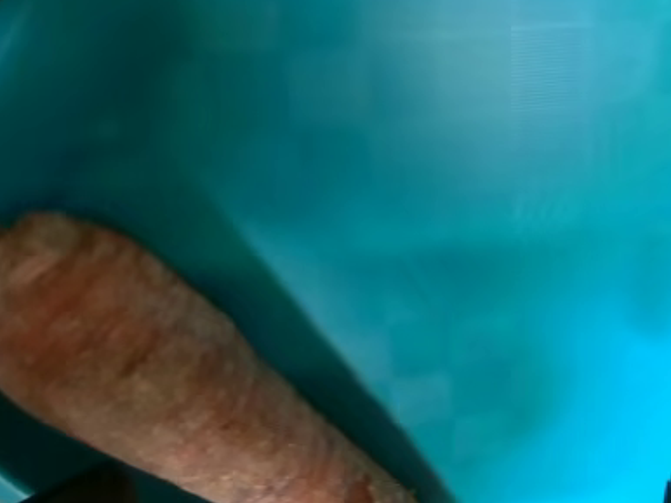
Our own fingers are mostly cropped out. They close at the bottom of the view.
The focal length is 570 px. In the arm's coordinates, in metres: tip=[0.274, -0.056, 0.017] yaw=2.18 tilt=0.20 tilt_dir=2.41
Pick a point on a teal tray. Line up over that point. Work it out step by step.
Teal tray: pixel (551, 204)
Where the gripper would land: (372, 408)
Error right in the picture ≈ 0.033 m
Error up in the picture ≈ 0.043 m
Picture right, in the arm's axes = (cos(yaw), sin(yaw)) = (cos(2.18), sin(2.18)) = (-0.572, 0.820)
Picture up, in the arm's axes = (-sin(yaw), cos(yaw)) = (-0.820, -0.572)
Move = error right × picture right + error up × picture up = 0.033 × (-0.572, 0.820) + 0.043 × (-0.820, -0.572) = (-0.054, 0.002) m
New position = tip + move = (0.274, -0.056) + (-0.054, 0.002) = (0.220, -0.054) m
Length of the move = √((-0.054)² + 0.002²) = 0.054 m
Lined up before moving (within 0.02 m)? 0.054 ≥ 0.02, so no
